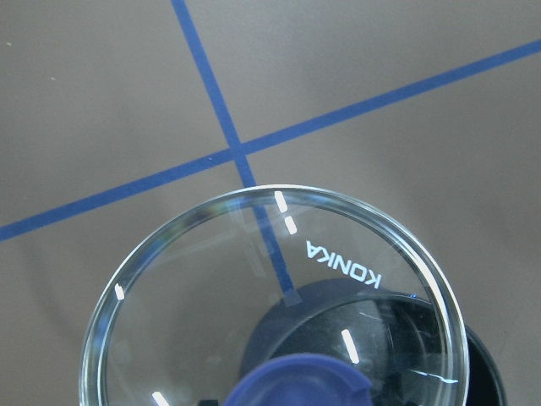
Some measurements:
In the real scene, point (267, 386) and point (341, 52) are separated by 265mm, point to point.
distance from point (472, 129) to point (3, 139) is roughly 378mm
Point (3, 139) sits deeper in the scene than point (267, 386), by 130mm.
